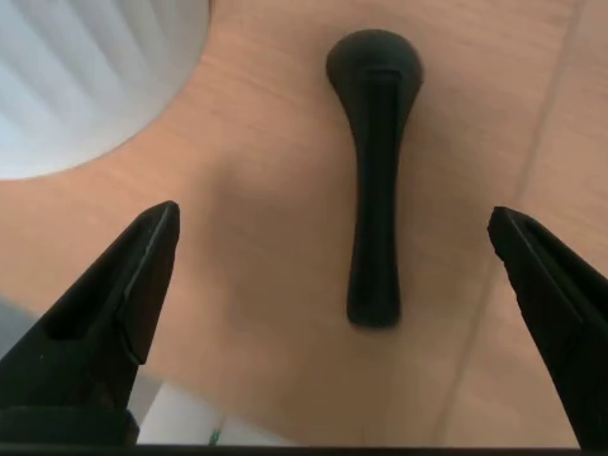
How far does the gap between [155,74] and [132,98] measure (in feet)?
0.053

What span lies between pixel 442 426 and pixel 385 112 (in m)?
0.149

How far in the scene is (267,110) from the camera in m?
0.224

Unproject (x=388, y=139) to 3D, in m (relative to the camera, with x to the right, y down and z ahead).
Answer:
(0.041, -0.043, 0.199)

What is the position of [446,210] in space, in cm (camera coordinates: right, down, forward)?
(7.4, -0.9, 21.3)

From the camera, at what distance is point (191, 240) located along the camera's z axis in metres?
0.206

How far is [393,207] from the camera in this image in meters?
0.198

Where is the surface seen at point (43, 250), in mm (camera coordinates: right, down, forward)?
(-128, 11, 204)

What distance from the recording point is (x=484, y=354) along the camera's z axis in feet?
0.633

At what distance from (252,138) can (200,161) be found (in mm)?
30

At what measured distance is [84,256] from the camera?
20.3cm

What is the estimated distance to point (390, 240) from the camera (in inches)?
7.59

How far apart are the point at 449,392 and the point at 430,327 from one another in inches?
1.17

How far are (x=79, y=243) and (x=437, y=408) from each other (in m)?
0.188

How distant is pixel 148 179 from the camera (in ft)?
0.700

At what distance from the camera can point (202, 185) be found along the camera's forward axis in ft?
0.701

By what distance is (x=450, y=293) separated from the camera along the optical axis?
20.1cm

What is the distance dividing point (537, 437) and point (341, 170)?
155 millimetres
